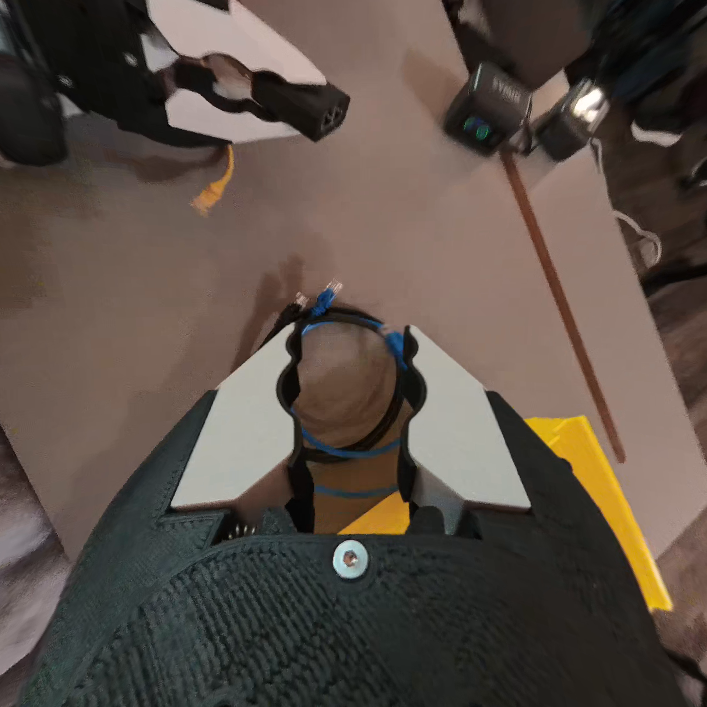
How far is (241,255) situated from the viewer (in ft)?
0.946

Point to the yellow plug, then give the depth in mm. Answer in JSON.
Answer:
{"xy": [212, 193], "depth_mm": 277}

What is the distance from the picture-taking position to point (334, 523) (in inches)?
11.70

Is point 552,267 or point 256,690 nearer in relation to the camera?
point 256,690

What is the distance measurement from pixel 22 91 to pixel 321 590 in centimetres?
20.4

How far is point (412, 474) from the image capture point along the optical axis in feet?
0.235

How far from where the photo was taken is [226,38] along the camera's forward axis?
0.171m

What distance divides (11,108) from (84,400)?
0.201 metres

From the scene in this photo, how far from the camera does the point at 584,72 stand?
52.65 inches

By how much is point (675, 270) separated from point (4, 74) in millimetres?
2197

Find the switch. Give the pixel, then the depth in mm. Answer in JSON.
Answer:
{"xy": [306, 103], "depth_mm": 195}

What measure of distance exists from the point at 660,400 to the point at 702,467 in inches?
5.62

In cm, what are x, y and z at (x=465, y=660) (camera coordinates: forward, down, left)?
(4.0, 4.1, -1.5)

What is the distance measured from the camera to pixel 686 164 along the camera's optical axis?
1700mm

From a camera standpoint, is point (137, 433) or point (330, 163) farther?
point (330, 163)

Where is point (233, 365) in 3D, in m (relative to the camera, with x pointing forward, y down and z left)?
(0.279, 0.011, 0.113)

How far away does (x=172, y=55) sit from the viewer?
0.628 ft

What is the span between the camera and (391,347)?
0.323 m

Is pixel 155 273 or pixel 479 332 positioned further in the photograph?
pixel 479 332
